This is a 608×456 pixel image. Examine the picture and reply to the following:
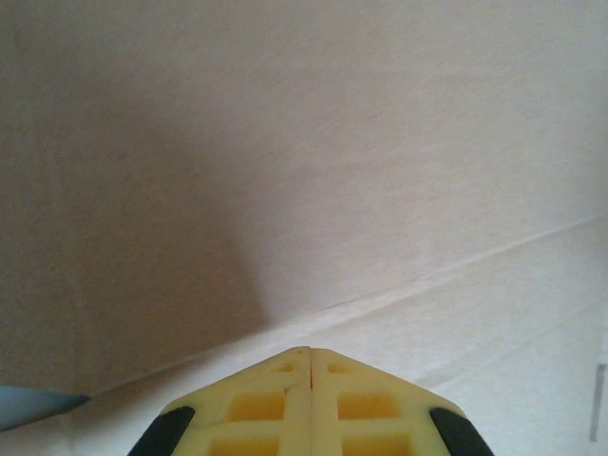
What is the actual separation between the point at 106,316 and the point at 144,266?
0.015 meters

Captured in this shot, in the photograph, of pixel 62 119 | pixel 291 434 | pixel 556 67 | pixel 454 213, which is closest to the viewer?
pixel 291 434

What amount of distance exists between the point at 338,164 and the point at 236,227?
39 millimetres

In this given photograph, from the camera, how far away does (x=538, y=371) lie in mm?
213

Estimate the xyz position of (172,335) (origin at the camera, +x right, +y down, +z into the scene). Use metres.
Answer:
(-0.035, 0.028, 0.100)

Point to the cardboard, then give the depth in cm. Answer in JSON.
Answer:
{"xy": [380, 142], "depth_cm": 12.8}

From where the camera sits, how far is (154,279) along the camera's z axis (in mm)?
96

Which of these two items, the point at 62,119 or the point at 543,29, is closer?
the point at 62,119

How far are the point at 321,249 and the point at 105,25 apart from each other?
3.22 inches

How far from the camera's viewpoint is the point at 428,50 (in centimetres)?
13.4

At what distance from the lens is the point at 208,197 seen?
10.0 cm

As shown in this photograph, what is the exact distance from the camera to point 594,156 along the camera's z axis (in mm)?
211

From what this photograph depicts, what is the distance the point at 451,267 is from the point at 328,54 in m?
0.099

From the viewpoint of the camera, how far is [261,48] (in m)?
0.102

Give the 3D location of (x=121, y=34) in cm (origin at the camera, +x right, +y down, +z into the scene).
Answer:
(-4.1, -4.4, 8.4)

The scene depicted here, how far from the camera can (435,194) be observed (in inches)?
5.76

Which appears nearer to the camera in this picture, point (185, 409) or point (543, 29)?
point (185, 409)

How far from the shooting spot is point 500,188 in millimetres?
168
